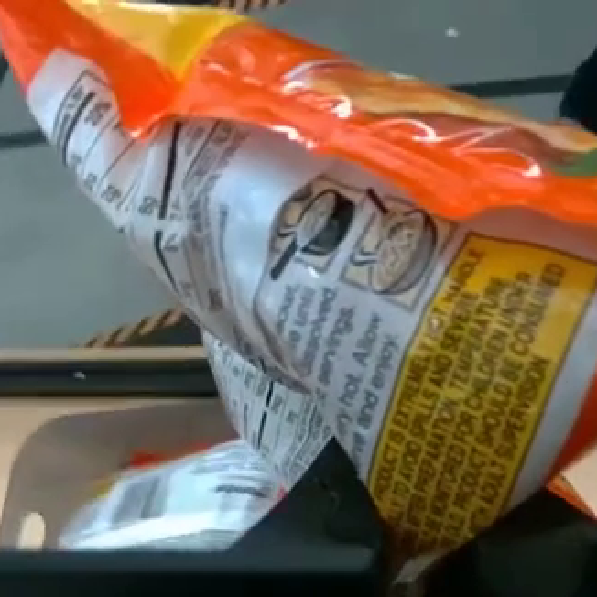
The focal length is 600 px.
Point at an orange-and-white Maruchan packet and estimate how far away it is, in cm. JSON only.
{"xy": [387, 330], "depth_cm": 7.3}
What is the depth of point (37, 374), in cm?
39.4
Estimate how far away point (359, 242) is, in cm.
7.6
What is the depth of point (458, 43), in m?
1.754
